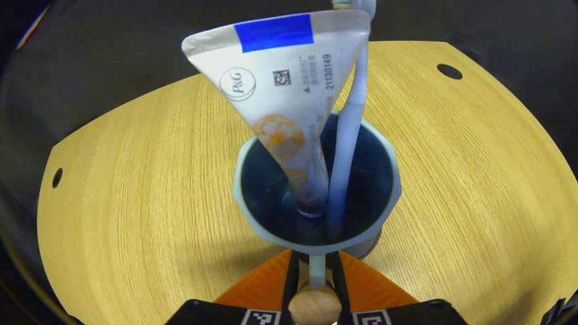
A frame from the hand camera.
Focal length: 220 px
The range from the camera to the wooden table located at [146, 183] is twenty-three centimetres.
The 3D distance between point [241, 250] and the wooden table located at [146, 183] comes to fifteen centimetres.
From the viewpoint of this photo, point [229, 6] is twenty-two centimetres away.
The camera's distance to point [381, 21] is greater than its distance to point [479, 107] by four centimetres.
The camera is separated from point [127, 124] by twenty-nine centimetres.
